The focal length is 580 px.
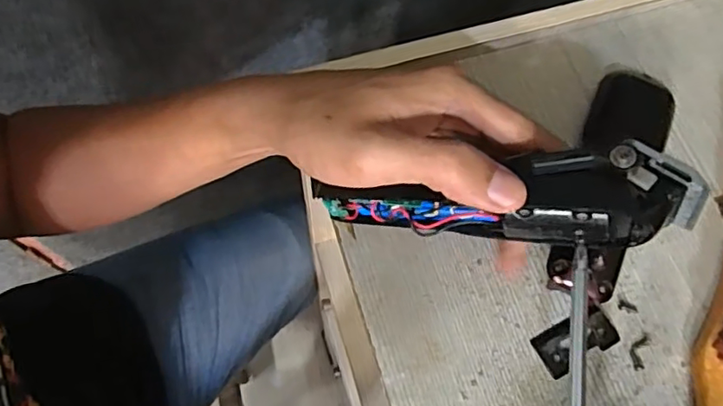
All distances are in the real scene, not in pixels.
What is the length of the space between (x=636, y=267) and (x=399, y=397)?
0.467ft

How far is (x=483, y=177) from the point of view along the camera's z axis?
0.781 ft

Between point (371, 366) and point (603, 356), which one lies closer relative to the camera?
point (603, 356)

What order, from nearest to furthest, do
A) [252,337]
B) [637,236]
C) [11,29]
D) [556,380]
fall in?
[637,236] < [556,380] < [11,29] < [252,337]

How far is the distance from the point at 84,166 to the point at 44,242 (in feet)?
2.251

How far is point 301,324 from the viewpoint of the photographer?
1.175m

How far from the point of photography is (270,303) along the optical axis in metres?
0.668

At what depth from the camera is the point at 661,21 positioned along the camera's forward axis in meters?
0.371

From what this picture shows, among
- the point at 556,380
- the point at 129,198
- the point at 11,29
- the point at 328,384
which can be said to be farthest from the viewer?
the point at 328,384

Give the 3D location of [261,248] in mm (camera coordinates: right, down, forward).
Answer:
(-116, 53, 669)

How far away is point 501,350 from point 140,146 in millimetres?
232

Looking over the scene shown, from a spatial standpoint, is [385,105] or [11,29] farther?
[11,29]

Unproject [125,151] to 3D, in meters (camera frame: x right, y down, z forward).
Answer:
(-0.143, -0.031, 0.347)

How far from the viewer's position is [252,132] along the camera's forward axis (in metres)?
0.297

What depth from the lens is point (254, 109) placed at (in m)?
0.285

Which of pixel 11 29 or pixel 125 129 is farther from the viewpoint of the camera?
pixel 11 29

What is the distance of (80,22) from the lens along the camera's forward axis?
0.547 metres

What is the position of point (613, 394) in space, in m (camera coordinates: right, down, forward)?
(0.122, 0.093, 0.285)

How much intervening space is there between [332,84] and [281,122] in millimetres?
30

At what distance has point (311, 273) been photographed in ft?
2.398

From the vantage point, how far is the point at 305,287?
72.9cm

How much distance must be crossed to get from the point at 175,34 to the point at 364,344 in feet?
1.217

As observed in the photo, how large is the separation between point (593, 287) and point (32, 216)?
1.226 feet
